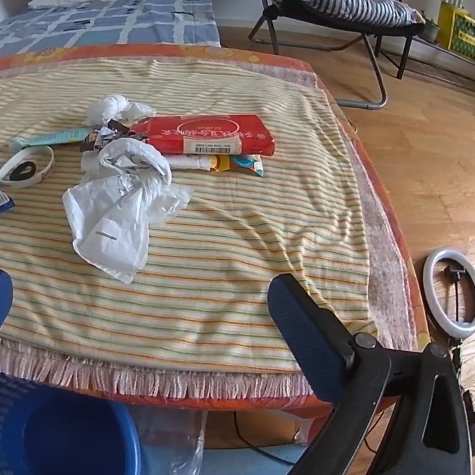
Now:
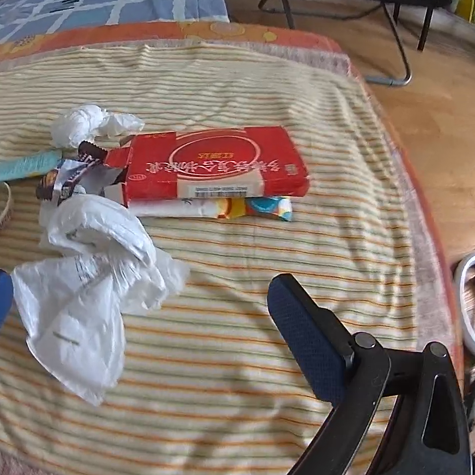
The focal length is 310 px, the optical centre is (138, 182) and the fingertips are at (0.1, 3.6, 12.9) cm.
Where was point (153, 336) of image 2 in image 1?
[167, 242]
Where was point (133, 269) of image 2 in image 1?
[157, 184]
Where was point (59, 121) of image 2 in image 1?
[93, 105]
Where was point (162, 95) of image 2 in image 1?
[169, 95]
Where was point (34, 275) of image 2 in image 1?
[85, 191]
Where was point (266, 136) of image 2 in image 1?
[244, 120]
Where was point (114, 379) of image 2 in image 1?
[141, 264]
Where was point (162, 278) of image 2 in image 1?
[175, 194]
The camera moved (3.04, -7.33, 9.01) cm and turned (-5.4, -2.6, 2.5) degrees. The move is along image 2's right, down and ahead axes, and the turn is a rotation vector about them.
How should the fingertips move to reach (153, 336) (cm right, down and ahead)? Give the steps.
In image 1: (167, 242)
Lens distortion: too large to triangulate
Estimated depth ≈ 18.2 cm
Right of the camera ≈ 1.0 cm
Down from the camera ≈ 10.0 cm
From the fingertips = (right, down, depth) − fingertips = (1.0, 10.0, 18.2) − (0.1, 3.6, 12.9) = (0.9, 6.4, 5.3) cm
Between the fingers? no
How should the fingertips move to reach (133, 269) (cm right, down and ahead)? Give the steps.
In image 1: (157, 184)
Lens distortion: small
Corrected for the turn = (157, 184) rotated by (5.4, 2.6, -2.5) degrees = (171, 154)
Parallax in y = 154 − 269 = -115 px
Pixels from centre = 154 − 182 = -28 px
Depth = (focal length × move down − pixels from centre × move ahead) ÷ parallax = (310 × (-7.33) − (-28) × 9.01) ÷ (-115) = (-2272.3 − (-252.28)) ÷ (-115) = -2020.02 ÷ (-115) = 17.6 cm
Right of the camera ≈ -0.3 cm
Down from the camera ≈ 5.1 cm
From the fingertips = (right, down, depth) − fingertips = (-0.3, 5.1, 17.6) − (0.1, 3.6, 12.9) = (-0.4, 1.5, 4.7) cm
Between the fingers? no
